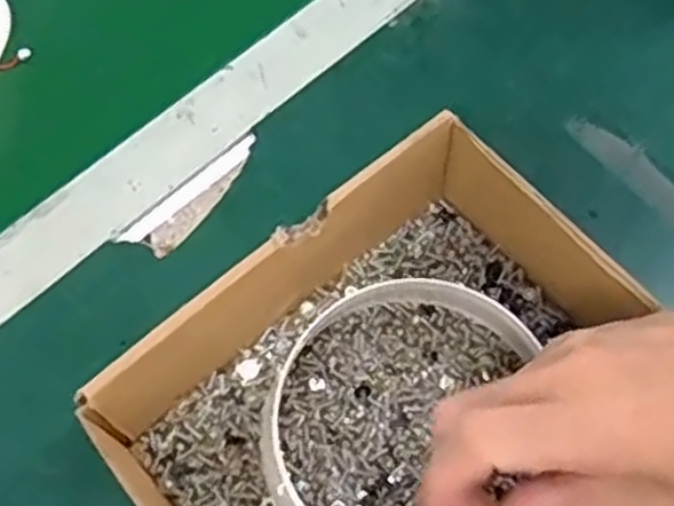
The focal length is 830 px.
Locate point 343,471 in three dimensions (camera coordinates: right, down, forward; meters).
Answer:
(0.003, 0.094, 0.356)

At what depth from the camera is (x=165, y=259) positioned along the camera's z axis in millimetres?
406

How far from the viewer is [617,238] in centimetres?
41.6

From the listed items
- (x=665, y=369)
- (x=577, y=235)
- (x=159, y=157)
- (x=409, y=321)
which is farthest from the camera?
(x=159, y=157)

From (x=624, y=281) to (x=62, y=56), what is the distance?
0.697m

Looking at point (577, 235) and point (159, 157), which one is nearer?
point (577, 235)

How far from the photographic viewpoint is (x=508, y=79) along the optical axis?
445 mm

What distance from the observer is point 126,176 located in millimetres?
421

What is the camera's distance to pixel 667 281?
16.09 inches

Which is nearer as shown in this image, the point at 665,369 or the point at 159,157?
the point at 665,369

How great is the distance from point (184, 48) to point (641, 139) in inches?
22.49

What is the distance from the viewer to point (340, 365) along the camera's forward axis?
1.231ft

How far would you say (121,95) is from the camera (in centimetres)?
88.5

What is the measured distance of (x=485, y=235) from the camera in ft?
1.314

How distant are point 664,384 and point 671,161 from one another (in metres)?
0.209

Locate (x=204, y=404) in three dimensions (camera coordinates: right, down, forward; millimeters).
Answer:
(-58, 66, 364)

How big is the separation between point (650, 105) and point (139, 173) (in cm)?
27.0

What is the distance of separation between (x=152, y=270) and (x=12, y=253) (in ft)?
0.220

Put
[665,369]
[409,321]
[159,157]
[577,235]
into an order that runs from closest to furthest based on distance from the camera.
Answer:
[665,369] < [577,235] < [409,321] < [159,157]

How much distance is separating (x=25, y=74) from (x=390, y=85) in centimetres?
55.5

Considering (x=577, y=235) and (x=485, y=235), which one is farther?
(x=485, y=235)

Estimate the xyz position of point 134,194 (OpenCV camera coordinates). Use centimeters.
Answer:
(-10.2, -3.0, 41.8)

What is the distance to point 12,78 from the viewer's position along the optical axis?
0.868m
